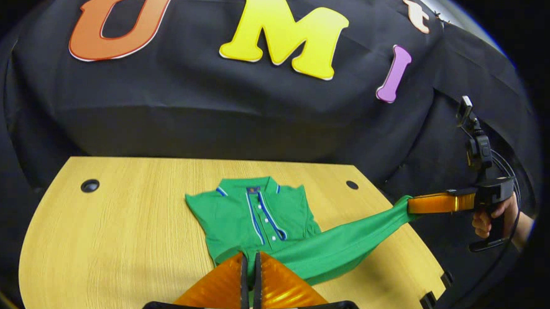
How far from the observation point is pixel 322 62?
1.688 feet

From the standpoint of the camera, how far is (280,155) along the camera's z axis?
66.9cm

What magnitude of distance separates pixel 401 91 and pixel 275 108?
56.6 cm

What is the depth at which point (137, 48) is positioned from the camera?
0.323 meters

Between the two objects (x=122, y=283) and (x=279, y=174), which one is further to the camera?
(x=279, y=174)

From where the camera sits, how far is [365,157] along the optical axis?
2.713 feet

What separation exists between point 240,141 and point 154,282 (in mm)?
470

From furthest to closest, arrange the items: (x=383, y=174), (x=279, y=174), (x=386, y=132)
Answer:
1. (x=383, y=174)
2. (x=386, y=132)
3. (x=279, y=174)

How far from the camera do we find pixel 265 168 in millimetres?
611

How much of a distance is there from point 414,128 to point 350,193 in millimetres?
576

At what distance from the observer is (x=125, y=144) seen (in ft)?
1.438

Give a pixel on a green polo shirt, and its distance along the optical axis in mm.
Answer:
[256, 216], 417 mm

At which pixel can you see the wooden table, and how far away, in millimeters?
(119, 241), 238 millimeters

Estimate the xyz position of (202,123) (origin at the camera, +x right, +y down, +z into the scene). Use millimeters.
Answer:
(-192, -99, 501)

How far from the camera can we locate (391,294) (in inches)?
10.87

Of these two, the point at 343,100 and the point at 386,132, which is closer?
the point at 343,100

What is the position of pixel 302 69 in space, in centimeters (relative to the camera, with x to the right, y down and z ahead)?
(8.1, -27.2, 50.9)

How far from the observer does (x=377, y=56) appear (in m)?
0.552

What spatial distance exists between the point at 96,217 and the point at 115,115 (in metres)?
0.297
